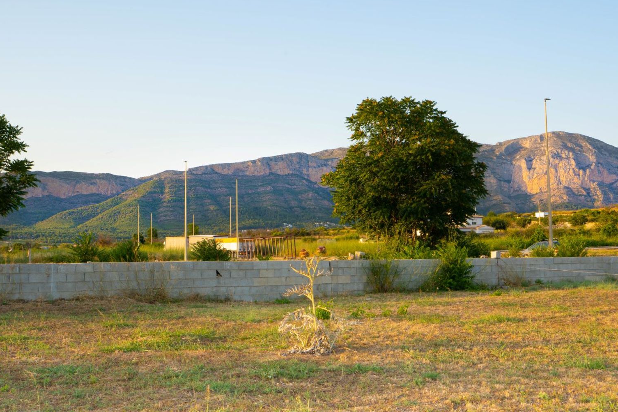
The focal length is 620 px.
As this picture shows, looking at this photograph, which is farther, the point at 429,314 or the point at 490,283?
the point at 490,283

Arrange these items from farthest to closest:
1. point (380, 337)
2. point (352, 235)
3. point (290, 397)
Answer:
1. point (352, 235)
2. point (380, 337)
3. point (290, 397)

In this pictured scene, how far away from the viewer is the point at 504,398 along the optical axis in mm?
5661

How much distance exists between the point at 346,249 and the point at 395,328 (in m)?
20.7

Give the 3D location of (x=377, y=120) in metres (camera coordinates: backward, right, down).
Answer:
(-25.84, 2.85, -3.54)

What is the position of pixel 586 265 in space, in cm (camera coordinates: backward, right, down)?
(-2056, 926, 199)

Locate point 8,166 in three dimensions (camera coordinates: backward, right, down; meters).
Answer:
(-19.41, -9.30, -1.21)

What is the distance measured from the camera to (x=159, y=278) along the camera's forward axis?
1484cm

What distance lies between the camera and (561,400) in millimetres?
5558

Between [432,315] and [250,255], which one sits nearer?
[432,315]

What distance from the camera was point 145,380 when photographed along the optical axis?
6502mm

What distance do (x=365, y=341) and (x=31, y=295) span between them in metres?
8.46

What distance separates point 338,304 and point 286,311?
1.70m

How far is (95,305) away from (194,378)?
25.0ft

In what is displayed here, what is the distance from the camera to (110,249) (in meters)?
20.9

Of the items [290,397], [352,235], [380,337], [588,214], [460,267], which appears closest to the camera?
[290,397]

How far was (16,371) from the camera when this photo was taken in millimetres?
7016

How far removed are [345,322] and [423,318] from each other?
3.00 metres

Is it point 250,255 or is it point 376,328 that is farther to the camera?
point 250,255

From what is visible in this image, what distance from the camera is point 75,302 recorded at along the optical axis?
45.2ft

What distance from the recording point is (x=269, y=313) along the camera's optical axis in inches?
498

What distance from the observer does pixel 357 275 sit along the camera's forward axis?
56.1ft

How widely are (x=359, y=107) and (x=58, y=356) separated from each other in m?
20.6
